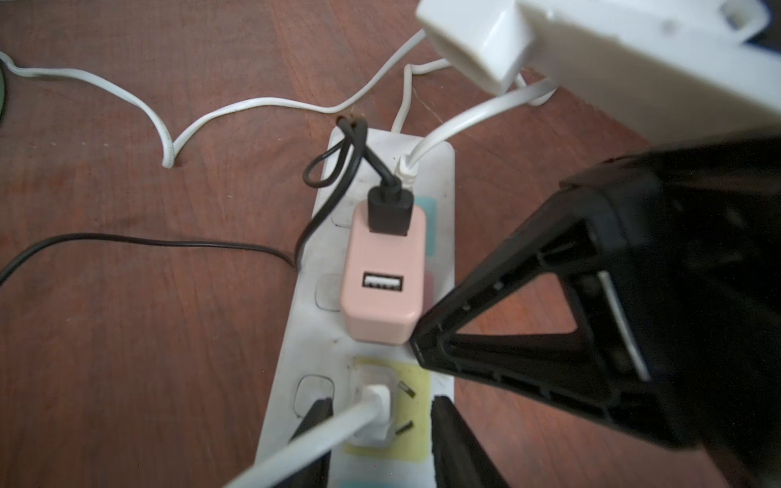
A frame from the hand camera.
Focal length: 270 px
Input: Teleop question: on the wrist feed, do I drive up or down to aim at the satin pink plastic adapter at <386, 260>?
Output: up
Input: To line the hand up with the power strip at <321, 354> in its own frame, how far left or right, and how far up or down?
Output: 1.3 inches left, 0.9 inches down
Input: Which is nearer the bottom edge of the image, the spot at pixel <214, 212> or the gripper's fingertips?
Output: the gripper's fingertips
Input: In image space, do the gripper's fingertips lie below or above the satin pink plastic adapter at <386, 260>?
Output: below
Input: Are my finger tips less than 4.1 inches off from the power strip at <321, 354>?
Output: yes
